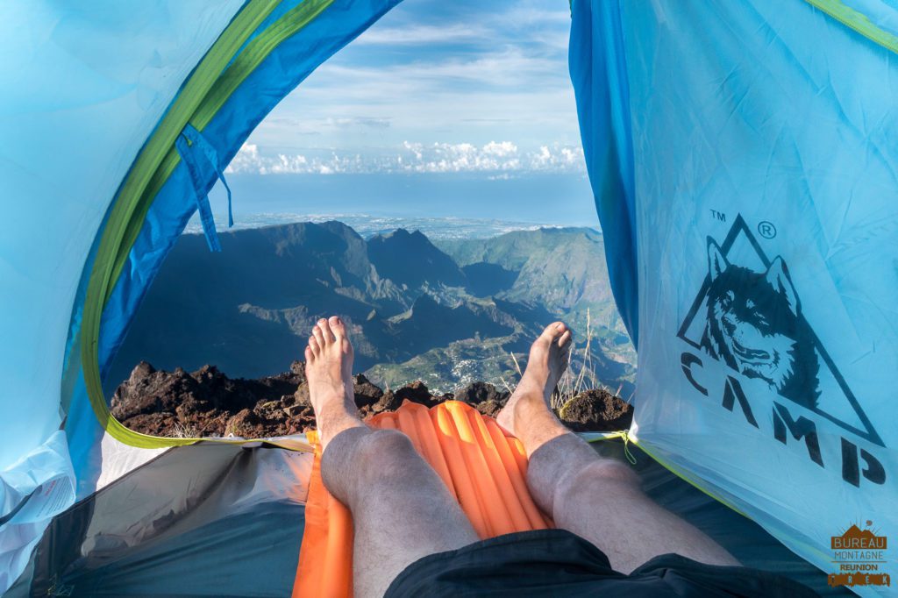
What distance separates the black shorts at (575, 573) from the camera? 932 mm.
